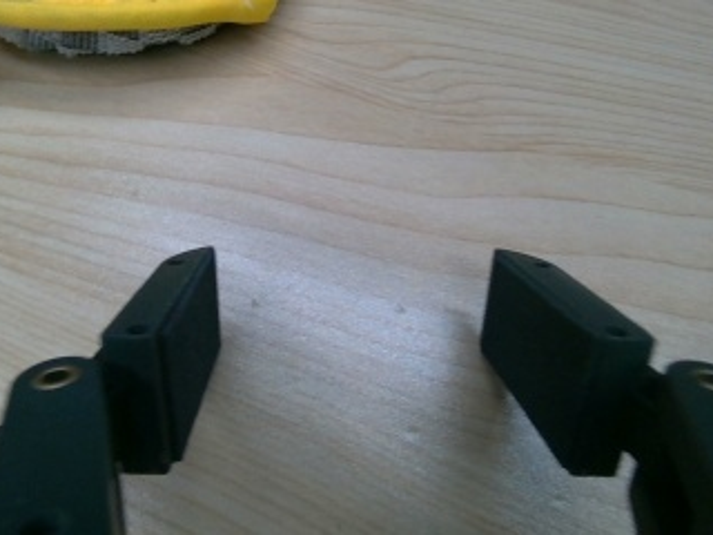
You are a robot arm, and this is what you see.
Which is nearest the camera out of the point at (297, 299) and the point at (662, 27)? The point at (297, 299).
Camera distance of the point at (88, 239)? Around 11.6 cm.
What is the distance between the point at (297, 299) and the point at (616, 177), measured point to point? Around 9.5 cm.
